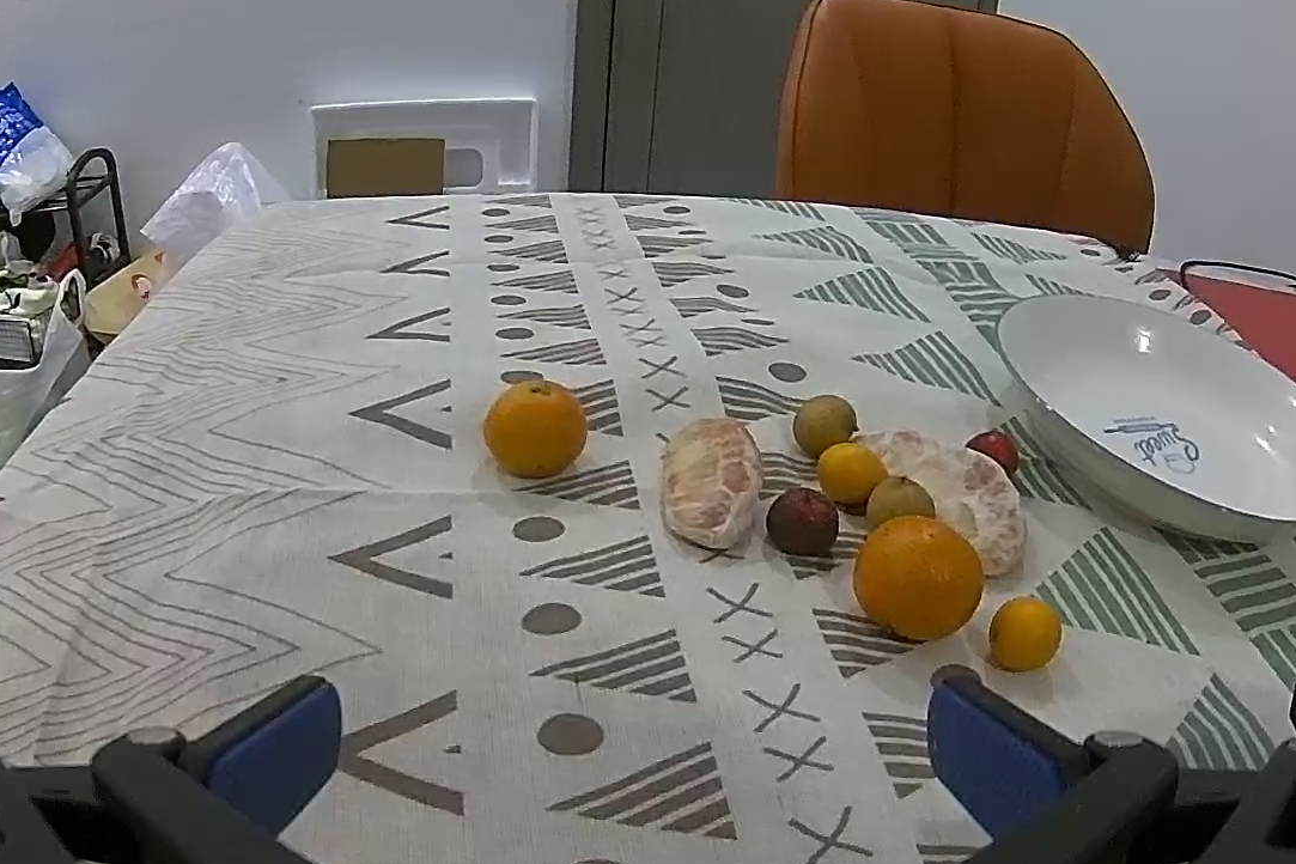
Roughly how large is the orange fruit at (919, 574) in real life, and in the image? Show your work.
Actual size ≈ 3.8 cm
Edge pixels: (889, 628), (947, 525)
Size in the image = √((947 − 889)² + (628 − 525)²) = 118 px
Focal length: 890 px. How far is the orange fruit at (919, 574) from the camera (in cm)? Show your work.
Depth = focal length × actual size / size in the image = 890 × 3.8 / 118 = 28.7 cm
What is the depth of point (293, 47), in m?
1.540
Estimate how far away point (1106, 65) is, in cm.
129.8
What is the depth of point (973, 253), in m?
0.595
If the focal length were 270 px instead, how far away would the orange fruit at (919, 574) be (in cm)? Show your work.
Depth = focal length × actual size / size in the image = 270 × 3.8 / 118 = 8.7 cm
